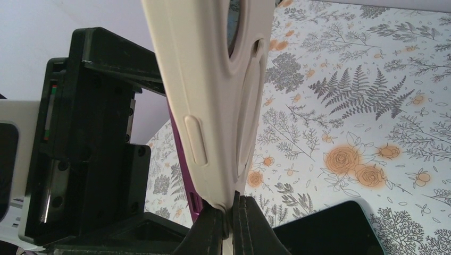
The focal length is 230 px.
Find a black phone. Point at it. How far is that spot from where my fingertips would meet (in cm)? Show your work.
Where the fingertips would meet: at (231, 210), depth ~ 9.5 cm
Black phone: at (334, 232), depth ~ 27.1 cm
Ahead = object depth - fingertip depth = 27.1 - 9.5 = 17.6 cm
Right of the fingertips ~ 12.7 cm
Down from the fingertips ~ 8.9 cm
Distance = sqrt(ahead**2 + right**2 + down**2) = sqrt(17.6**2 + 12.7**2 + 8.9**2) = 23.5 cm
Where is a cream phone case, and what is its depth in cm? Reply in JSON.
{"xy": [211, 71], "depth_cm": 5.1}
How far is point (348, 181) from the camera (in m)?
0.299
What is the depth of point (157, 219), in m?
0.151
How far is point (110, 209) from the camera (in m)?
0.148
